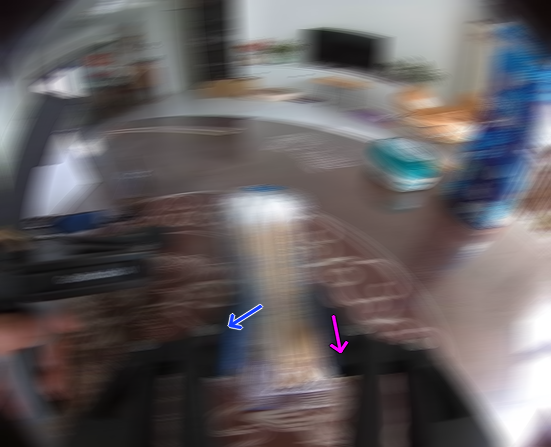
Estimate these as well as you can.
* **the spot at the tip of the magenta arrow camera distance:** 63 mm
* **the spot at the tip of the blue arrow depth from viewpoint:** 76 mm
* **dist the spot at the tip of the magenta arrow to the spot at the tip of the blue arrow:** 43 mm
